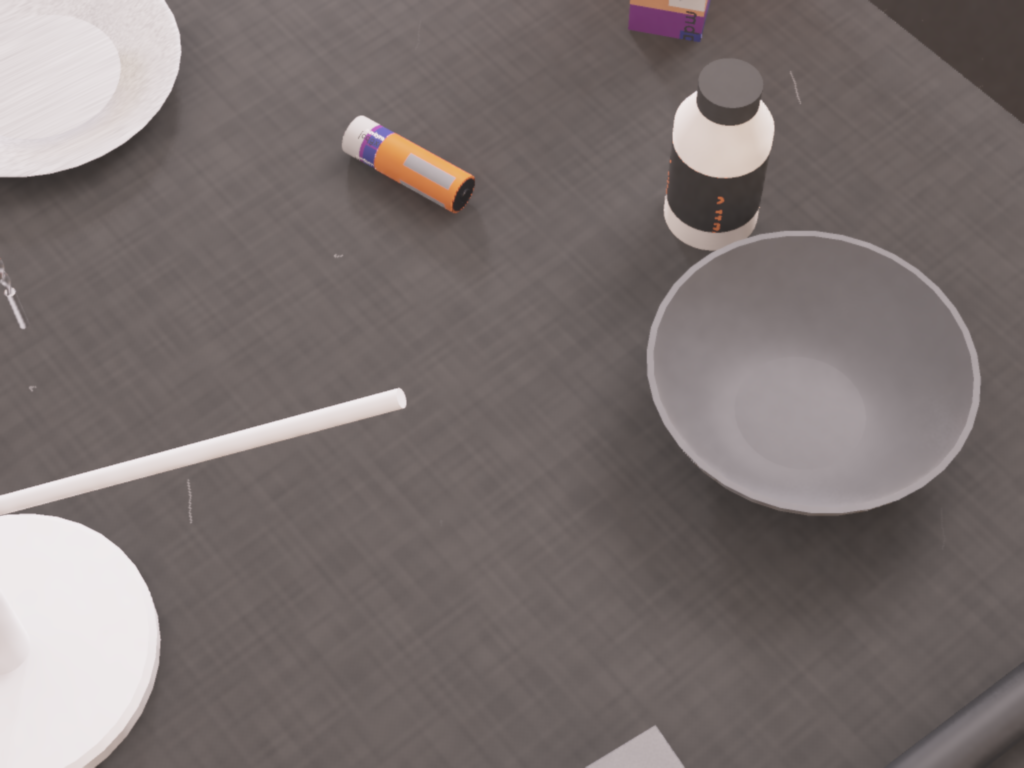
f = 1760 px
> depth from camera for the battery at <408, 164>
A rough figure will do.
89 centimetres
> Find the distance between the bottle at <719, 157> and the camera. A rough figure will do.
83 centimetres
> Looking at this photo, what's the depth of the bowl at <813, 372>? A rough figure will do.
85 centimetres
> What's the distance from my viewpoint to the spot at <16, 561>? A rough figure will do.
78 centimetres
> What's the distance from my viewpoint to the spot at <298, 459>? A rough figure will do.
83 centimetres
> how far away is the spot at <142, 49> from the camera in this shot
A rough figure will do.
94 centimetres
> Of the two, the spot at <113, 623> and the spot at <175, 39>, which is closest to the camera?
the spot at <113, 623>
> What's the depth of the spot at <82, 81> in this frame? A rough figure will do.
94 centimetres
